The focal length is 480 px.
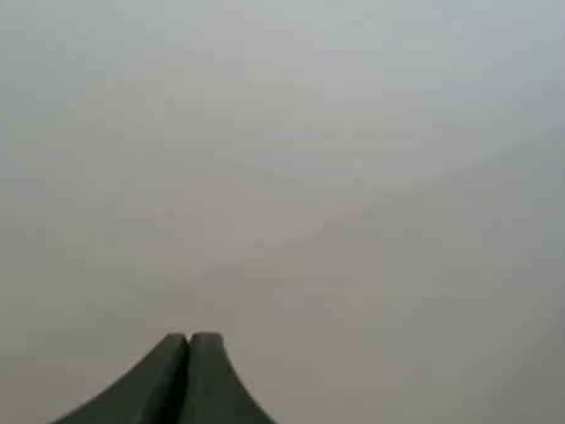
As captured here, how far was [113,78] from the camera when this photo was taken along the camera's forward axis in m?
0.45

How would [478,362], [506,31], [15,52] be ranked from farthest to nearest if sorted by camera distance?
[478,362] > [506,31] > [15,52]

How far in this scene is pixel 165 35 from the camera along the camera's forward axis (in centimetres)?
45.1

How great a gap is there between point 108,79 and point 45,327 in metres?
0.26

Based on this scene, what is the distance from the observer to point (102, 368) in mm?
484

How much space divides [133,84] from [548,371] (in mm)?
513

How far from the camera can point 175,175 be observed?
1.535 ft

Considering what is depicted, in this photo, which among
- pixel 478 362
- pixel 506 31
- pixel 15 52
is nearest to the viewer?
pixel 15 52

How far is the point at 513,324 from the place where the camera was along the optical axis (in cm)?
50.7

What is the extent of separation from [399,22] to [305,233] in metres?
0.22

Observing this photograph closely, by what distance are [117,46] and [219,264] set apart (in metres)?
0.23

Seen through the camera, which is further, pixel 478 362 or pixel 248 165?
pixel 478 362

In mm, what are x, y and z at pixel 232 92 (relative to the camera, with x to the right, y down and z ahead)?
(-49, -115, 463)

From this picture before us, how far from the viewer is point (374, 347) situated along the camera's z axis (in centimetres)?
50.0

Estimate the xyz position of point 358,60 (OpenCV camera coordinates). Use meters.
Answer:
(0.072, -0.145, 0.469)

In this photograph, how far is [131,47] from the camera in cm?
45.0

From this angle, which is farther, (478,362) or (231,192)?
(478,362)

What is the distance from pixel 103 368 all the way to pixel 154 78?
0.983ft

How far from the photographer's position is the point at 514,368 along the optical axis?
0.51m

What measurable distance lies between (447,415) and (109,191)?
42.0 cm

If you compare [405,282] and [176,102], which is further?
[405,282]

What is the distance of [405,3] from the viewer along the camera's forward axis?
466mm

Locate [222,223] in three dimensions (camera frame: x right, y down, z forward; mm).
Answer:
(-60, 12, 477)
